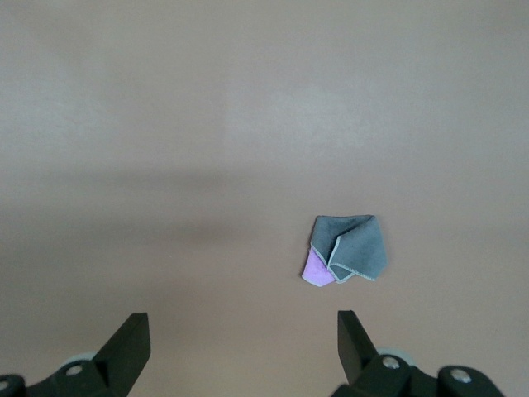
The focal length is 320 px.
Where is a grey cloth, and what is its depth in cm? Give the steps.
Position in the image: (348, 243)
Endpoints: (313, 249), (384, 248)
Span in pixels = √((384 − 313)² + (249 − 248)²) = 71 px
Real span ≈ 13.1 cm
Depth = focal length × real span / span in pixels = 320 × 13.1 / 71 = 59.0 cm
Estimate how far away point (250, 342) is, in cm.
62.4
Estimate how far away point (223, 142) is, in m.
0.557
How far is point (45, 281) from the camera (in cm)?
59.3
